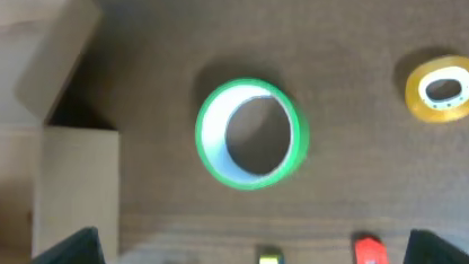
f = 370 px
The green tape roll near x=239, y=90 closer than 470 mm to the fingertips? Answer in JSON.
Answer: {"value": true}
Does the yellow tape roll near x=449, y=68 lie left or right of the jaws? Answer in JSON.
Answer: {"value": "right"}
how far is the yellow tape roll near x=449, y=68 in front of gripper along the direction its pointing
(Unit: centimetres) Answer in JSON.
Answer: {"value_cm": 20.4}
